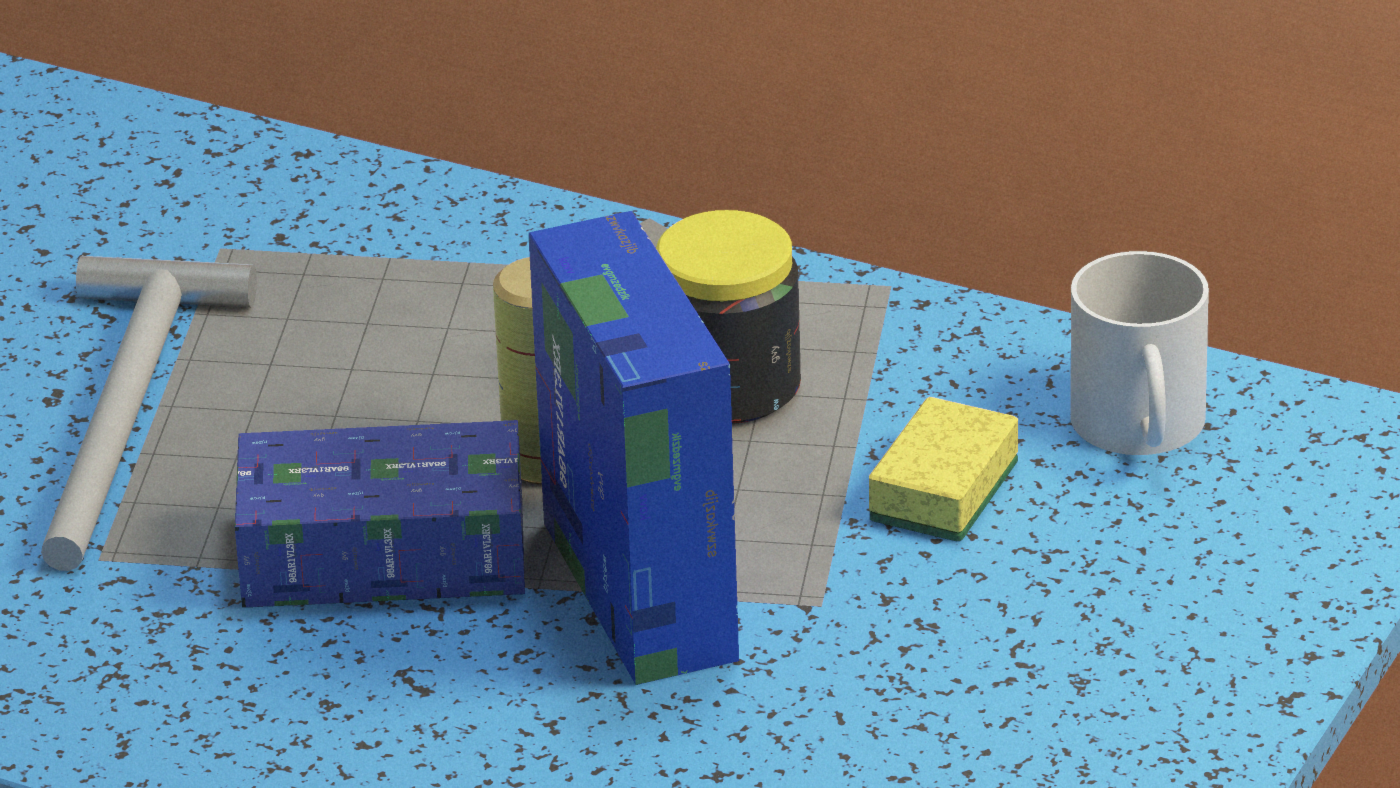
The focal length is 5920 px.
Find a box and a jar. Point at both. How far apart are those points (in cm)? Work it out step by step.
Box: pixel (379, 514), depth ≈ 342.0 cm
Jar: pixel (742, 301), depth ≈ 353.9 cm
Offset across the image ≈ 24.5 cm
Depth offset = 353.9 - 342.0 = 11.9 cm
Total distance = √(offset across the image² + depth offset²) = √(24.5² + 11.9²) = 27.2 cm
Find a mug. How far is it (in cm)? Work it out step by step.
Position in the image: (1138, 352)
Edge pixels: (1138, 454), (1140, 251)
Size in the image = √((1140 - 1138)² + (454 - 251)²) = 203 px
Physical size ≈ 12.4 cm
Depth = focal length · physical size / size in the image = 5920 · 12.4 / 203 = 361.6 cm
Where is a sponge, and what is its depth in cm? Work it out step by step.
Position in the image: (943, 469)
Edge pixels: (898, 437), (989, 501)
Size in the image = √((989 - 898)² + (501 - 437)²) = 111 px
Physical size ≈ 6.6 cm
Depth = focal length · physical size / size in the image = 5920 · 6.6 / 111 = 352.0 cm
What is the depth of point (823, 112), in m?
4.049
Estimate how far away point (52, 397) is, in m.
3.635
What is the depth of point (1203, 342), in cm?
353.4
